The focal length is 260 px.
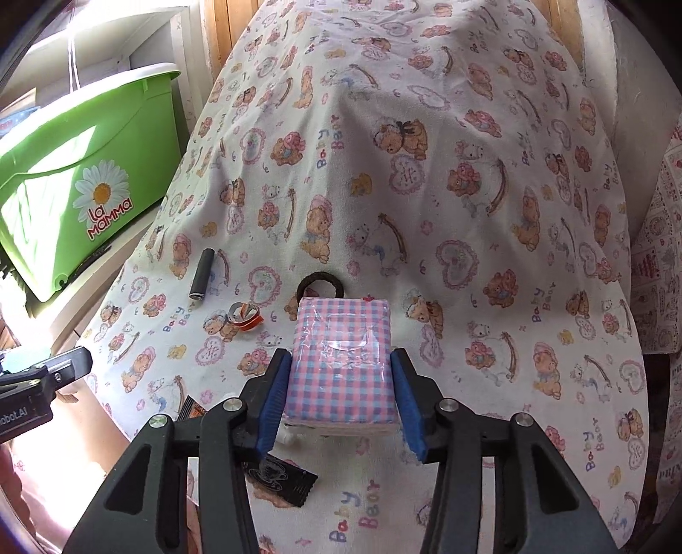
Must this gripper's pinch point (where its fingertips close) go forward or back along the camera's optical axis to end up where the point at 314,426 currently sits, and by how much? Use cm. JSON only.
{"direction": "back", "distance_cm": 3.1}

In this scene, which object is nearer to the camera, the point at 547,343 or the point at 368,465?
the point at 368,465

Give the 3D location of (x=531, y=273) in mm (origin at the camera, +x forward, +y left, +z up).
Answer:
(167, -151, 10)

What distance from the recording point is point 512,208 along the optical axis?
0.499 feet

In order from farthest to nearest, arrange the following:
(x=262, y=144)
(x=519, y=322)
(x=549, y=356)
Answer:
(x=262, y=144)
(x=519, y=322)
(x=549, y=356)

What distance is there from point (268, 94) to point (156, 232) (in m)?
0.231

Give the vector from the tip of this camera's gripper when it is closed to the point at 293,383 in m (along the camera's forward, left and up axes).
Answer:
(-0.023, 0.021, -0.005)

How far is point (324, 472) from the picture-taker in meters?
0.116

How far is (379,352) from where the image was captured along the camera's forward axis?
114 mm

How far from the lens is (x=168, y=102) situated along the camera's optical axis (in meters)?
0.320

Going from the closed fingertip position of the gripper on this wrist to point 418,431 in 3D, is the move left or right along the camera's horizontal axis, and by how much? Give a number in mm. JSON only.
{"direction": "right", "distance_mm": 23}

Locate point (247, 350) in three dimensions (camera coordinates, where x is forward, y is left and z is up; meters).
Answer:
(0.182, 0.069, -0.047)

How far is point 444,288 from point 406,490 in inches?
5.45

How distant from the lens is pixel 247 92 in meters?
0.228

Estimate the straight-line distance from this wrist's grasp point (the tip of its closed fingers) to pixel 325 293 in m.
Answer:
0.074

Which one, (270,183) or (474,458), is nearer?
(474,458)

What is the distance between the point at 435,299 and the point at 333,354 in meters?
0.103

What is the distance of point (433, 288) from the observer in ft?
0.606

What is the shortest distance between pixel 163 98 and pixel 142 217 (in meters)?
0.235

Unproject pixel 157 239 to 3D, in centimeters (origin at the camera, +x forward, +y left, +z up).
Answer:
(24.2, 20.9, 5.4)

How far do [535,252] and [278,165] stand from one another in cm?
22.0

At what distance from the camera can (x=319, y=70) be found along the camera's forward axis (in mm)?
161

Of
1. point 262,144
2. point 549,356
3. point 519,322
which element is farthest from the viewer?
point 262,144

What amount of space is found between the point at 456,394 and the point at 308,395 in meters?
0.098

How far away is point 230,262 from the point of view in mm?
231

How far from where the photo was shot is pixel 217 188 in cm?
22.9

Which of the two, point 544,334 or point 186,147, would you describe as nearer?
point 544,334
